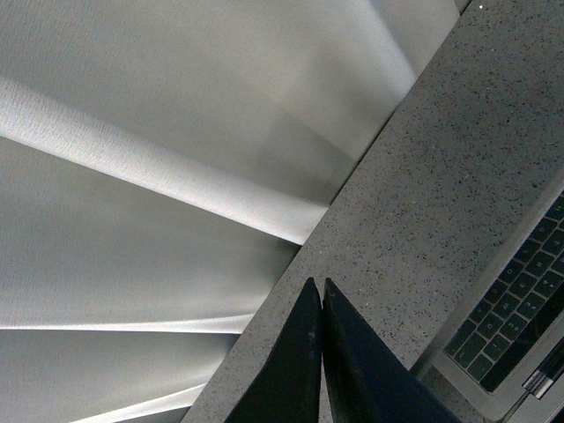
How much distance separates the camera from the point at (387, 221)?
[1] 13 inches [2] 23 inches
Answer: [1] 13 inches
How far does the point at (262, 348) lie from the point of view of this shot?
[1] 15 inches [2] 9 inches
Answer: [1] 15 inches
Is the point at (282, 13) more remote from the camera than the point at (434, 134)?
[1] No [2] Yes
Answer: [1] No
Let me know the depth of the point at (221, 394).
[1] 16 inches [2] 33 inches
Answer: [1] 16 inches
